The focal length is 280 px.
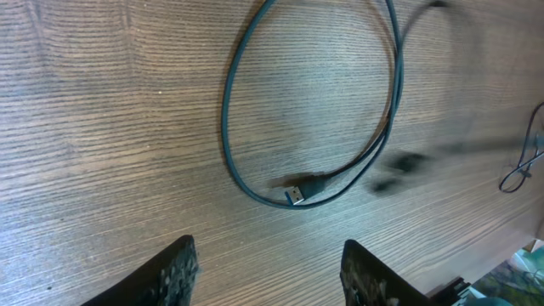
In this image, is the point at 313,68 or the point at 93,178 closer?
the point at 93,178

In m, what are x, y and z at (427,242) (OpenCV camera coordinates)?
(0.229, 0.132, 0.406)

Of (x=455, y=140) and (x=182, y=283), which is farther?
(x=455, y=140)

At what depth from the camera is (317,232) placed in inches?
10.61

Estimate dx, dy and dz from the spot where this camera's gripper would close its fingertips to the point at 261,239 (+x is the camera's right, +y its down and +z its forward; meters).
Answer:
(-0.008, 0.039, 0.141)

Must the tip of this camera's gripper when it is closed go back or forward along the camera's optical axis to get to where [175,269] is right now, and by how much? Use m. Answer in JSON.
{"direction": "back", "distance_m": 0.020}

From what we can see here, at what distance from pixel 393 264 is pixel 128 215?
1.133 ft

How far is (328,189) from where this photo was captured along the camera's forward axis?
0.26 m

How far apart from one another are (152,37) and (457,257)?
23.00 inches

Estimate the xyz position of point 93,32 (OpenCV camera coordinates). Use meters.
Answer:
(-0.088, -0.059, 0.134)

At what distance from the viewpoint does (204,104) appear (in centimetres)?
17.3

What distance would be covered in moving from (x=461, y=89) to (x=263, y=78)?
10.04 inches

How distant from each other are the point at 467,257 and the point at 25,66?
66.8 centimetres

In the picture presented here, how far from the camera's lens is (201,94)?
0.17 meters

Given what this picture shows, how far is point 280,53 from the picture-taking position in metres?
0.19

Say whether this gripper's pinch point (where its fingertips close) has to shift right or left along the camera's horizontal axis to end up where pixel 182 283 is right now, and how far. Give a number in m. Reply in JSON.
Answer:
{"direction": "left", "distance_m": 0.026}

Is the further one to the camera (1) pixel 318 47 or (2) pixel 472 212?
(2) pixel 472 212

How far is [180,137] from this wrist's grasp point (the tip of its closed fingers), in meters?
0.10

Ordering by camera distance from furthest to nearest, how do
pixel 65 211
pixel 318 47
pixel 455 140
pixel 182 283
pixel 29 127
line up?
pixel 455 140 > pixel 318 47 > pixel 65 211 > pixel 29 127 > pixel 182 283

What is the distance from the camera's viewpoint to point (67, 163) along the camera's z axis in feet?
0.48

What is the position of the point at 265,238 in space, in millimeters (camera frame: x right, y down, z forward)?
(-6, 73, 238)

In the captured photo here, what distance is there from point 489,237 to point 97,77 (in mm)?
688

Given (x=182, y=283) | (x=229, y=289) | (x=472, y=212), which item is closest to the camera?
(x=182, y=283)

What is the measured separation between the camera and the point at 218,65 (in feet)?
0.55

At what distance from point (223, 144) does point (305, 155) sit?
2.94 inches

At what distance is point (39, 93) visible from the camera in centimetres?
13.2

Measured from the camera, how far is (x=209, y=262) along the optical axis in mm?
217
